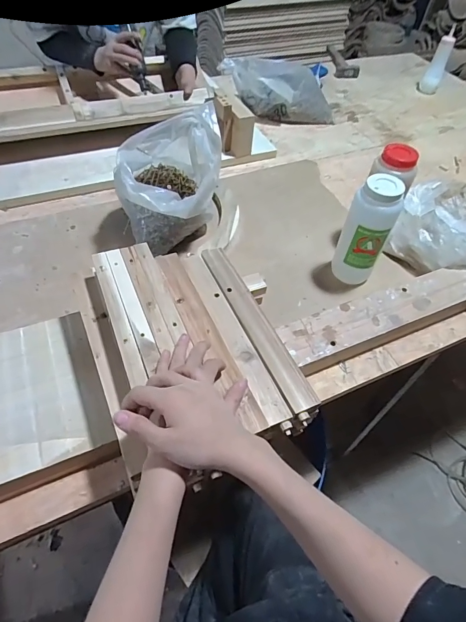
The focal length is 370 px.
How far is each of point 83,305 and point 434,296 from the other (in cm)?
61.5

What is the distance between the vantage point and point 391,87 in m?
1.400

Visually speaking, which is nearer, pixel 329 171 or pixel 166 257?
pixel 166 257

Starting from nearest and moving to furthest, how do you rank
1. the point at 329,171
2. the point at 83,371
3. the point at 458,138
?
the point at 83,371, the point at 329,171, the point at 458,138

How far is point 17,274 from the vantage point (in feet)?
2.389

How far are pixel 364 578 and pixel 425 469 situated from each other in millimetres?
1258

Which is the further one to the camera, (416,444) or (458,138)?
(416,444)

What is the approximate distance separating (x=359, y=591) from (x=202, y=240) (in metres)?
0.663

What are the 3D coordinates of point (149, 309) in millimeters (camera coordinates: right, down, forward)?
(-110, -2, 487)

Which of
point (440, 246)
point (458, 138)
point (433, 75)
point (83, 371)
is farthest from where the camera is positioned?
point (433, 75)

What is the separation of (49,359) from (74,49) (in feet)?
3.059

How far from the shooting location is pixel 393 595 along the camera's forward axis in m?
0.282

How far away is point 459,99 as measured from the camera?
4.529 ft

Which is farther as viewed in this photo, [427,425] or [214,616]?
[427,425]

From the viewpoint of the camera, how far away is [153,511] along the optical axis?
30.9 centimetres

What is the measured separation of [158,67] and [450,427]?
1629 mm

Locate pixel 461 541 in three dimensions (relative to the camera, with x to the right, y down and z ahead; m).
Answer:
(0.747, 0.753, 1.222)

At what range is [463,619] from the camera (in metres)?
0.266

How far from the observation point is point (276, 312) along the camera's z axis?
71.9cm

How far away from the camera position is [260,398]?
1.573 ft

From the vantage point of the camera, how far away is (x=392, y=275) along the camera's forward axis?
78.1 centimetres

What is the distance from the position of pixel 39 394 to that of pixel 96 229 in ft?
1.359

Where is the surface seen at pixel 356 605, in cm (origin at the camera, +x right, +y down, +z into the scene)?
(9.7, 23.1, 29.3)
